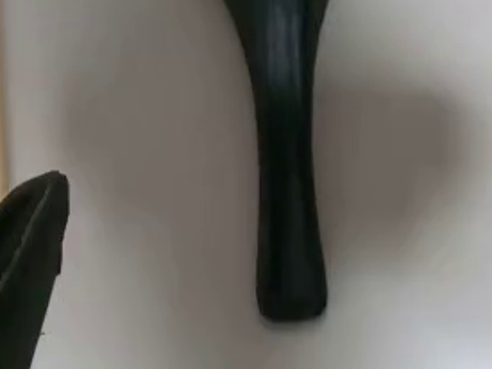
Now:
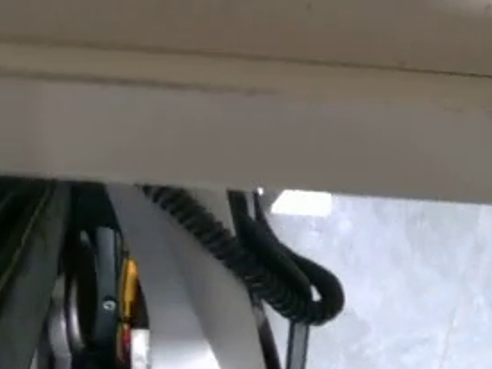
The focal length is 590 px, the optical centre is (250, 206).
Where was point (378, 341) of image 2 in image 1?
out of view
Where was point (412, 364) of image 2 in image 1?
out of view
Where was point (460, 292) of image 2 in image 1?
out of view
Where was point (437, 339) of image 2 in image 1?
out of view
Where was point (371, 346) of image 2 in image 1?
out of view
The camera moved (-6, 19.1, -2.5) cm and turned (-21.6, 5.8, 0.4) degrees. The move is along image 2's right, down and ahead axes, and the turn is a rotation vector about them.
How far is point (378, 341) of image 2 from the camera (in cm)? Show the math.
In image 1: out of view, so can't triangulate
Depth by eye ~ 81.5 cm
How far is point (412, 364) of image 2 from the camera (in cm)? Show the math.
In image 1: out of view, so can't triangulate
Depth by eye ~ 83.3 cm
